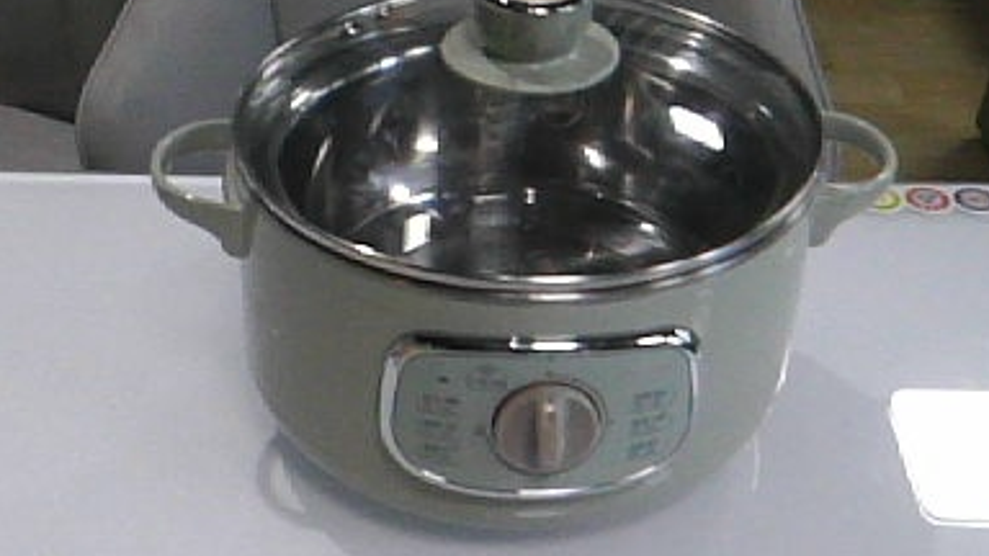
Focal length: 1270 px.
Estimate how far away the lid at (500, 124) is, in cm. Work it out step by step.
True size ≈ 23.3 cm
Opposite edges: (240, 100), (817, 154)
Size in pixels = √((817 - 240)² + (154 - 100)²) = 580 px
Distance from the camera = focal length · true size / size in pixels = 1270 · 23.3 / 580 = 51.0 cm
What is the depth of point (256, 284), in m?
0.510
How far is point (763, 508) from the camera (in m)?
0.559
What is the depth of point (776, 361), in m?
0.525
